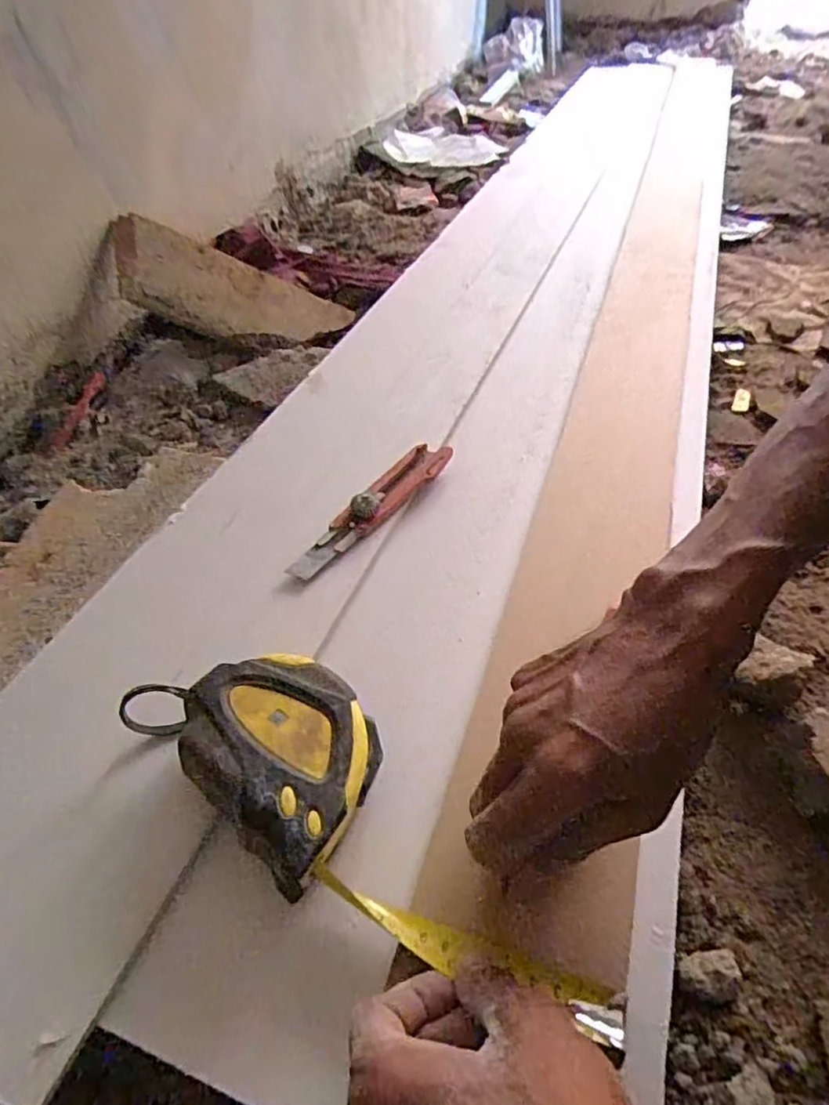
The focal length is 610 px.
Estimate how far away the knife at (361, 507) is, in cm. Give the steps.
Edge pixels: (290, 580), (445, 445)
Actual span across the line of sight ≈ 16.1 cm
Span in the image = √((445 − 290)² + (580 − 445)²) = 206 px
Distance = focal length × actual span / span in the image = 610 × 16.1 / 206 = 47.7 cm
